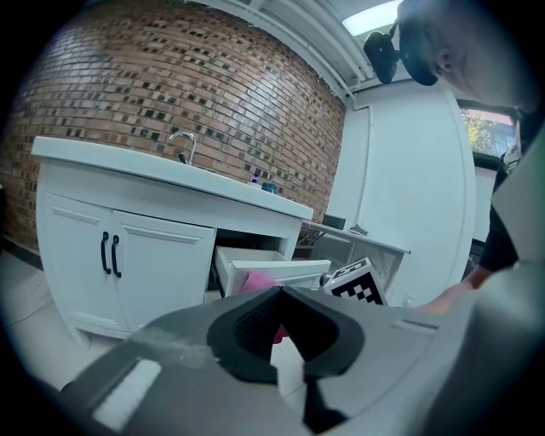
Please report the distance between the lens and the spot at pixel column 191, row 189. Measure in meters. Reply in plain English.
It's roughly 0.300 m from the lens.
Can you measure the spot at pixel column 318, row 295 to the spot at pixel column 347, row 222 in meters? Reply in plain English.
~1.312 m
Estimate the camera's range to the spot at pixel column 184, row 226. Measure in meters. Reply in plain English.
Close to 0.308 m.
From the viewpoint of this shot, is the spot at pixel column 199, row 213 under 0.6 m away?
Yes.
